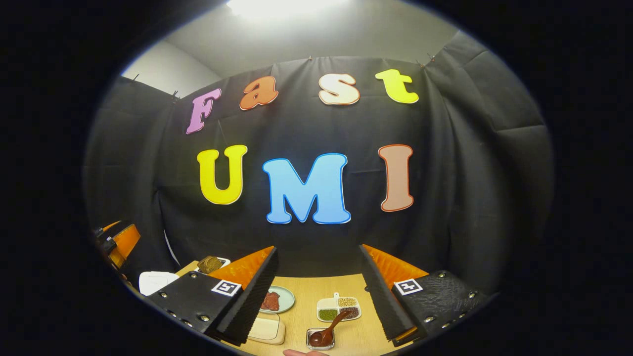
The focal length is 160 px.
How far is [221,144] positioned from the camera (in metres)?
0.64

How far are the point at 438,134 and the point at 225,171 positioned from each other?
994 millimetres

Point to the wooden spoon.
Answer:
(326, 332)

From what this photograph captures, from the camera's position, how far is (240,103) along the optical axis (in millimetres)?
635

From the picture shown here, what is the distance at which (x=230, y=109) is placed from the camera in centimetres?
63.6

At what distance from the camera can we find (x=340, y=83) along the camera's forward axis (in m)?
0.61

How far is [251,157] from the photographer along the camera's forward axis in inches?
24.66

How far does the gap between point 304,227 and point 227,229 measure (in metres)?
0.38

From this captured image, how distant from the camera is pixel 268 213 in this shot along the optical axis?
2.017 feet

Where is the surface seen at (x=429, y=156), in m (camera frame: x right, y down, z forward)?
(0.486, -0.122, 0.549)

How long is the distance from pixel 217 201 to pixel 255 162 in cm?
28.9

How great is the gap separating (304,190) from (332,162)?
0.15 metres

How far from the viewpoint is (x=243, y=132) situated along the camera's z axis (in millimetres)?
632

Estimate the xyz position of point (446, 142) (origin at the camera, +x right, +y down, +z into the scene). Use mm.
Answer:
(577, -200, 511)

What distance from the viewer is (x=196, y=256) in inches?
24.59
